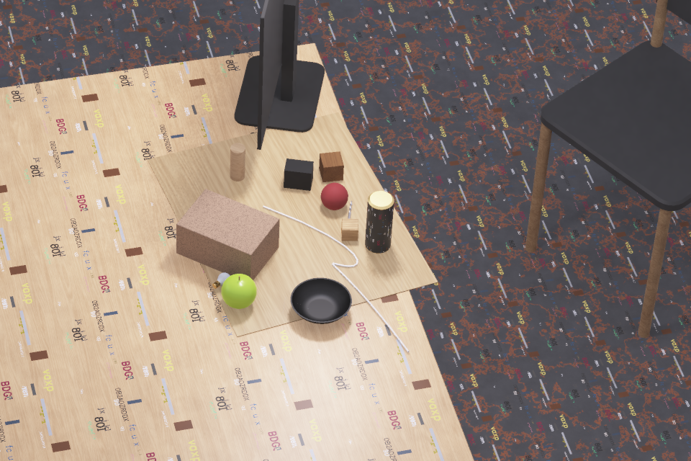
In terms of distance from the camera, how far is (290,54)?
5502mm

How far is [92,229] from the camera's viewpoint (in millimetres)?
5320

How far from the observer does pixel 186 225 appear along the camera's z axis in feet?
17.122

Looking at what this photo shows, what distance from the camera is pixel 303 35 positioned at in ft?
23.054

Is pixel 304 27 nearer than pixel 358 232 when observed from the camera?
No

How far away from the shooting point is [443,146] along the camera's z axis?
674.3cm

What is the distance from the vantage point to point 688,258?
6.493m

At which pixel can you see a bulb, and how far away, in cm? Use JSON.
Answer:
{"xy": [220, 280], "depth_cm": 520.2}

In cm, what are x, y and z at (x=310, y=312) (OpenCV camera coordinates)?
(-6.9, 16.3, 517.3)

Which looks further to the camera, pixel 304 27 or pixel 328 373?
pixel 304 27

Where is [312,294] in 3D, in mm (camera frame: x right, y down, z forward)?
(-67, 129, 5204)

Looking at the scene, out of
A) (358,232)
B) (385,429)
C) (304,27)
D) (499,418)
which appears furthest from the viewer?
(304,27)

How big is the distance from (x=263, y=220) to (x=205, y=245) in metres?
0.127

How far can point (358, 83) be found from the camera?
690.1cm

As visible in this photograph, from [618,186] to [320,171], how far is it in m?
1.424

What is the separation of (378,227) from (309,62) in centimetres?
59.1

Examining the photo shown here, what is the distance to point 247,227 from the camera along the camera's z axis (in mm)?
5222

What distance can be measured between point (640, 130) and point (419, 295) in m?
0.687

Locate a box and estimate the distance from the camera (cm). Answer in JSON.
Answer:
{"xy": [227, 235], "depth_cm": 520.4}
